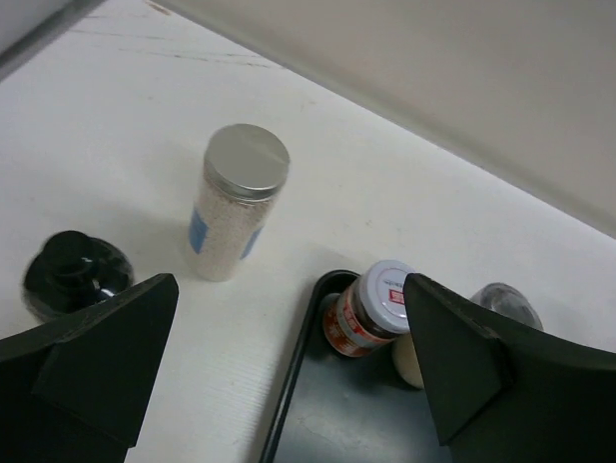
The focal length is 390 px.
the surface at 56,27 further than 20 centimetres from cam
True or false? True.
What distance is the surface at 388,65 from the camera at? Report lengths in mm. 568 millimetres, roughly.
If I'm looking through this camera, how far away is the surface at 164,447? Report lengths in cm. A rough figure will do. Looks like 28 centimetres.
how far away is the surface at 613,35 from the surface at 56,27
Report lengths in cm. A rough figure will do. Best guess: 67 centimetres.
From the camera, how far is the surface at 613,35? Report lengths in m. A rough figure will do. About 0.47 metres from the camera.
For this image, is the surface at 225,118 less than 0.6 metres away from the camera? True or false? True.
